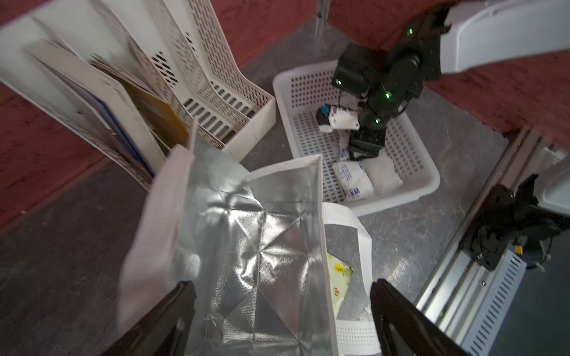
Depth reading at the spot at pixel column 397, row 63 in cm?
Answer:
Seen from the camera, the spot at pixel column 397, row 63 lies at a depth of 27.7 centimeters.
What's the camera depth reading for the spot at pixel column 386, row 123 in cm?
Answer:
The range from the camera to the spot at pixel column 386, row 123 is 38.3 centimeters.
Which object, the spot at pixel column 293, row 19 or the spot at pixel column 67, row 40, has more distance to the camera?
Answer:
Given the spot at pixel column 293, row 19 and the spot at pixel column 67, row 40, the farther one from the lens is the spot at pixel column 293, row 19.
Less than 90 centimeters from the camera: is that where the spot at pixel column 365, row 141 is?
Answer:
yes
